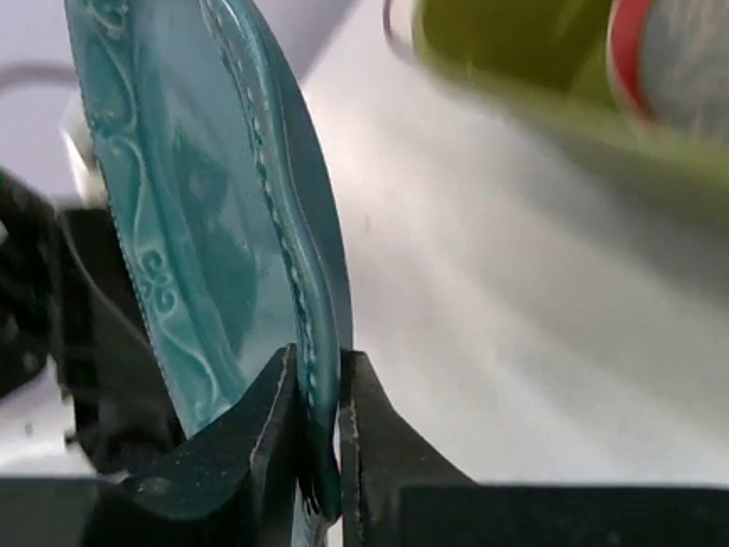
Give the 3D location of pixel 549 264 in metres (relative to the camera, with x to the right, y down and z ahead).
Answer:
(0.126, -0.006, 0.455)

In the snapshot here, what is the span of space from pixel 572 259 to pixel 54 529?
1.434 feet

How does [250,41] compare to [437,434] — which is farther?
[437,434]

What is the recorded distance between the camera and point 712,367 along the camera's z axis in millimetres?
359

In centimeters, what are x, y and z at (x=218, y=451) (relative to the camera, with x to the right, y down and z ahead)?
(-1.9, 2.3, 8.6)

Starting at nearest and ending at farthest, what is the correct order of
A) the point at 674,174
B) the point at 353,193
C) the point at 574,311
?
the point at 674,174 → the point at 574,311 → the point at 353,193

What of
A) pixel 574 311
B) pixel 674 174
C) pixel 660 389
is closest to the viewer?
pixel 674 174

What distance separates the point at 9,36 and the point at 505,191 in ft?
1.71

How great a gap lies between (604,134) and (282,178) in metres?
0.18

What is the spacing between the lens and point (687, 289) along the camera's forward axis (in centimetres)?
38.3

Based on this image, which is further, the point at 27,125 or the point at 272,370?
the point at 27,125

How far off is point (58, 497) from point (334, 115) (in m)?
0.69

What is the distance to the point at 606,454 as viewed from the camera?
0.38 metres

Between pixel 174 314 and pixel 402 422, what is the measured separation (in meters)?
0.13

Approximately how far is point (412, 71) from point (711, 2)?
0.31 meters

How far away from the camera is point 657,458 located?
36.1 cm

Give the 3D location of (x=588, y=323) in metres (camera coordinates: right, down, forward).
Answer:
(0.141, 0.032, 0.419)

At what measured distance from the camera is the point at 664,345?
381mm

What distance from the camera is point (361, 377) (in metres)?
0.12

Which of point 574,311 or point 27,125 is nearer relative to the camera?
point 574,311

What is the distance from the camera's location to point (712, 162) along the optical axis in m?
0.23

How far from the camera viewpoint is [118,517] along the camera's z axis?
0.04 m

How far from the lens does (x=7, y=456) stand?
503 millimetres
